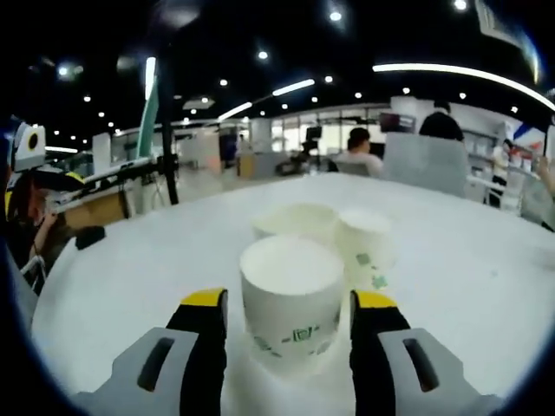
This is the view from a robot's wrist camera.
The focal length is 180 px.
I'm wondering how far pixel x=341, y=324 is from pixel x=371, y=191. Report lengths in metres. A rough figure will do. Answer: I get 0.53 m.
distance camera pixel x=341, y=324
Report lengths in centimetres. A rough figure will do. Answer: About 13 cm.
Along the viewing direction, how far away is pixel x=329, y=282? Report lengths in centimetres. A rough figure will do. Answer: About 7 cm.
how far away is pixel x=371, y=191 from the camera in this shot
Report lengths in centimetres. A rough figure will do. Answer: It's 58 cm away.
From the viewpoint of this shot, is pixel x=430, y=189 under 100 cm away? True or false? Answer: true
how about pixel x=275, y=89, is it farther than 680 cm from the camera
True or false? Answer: false
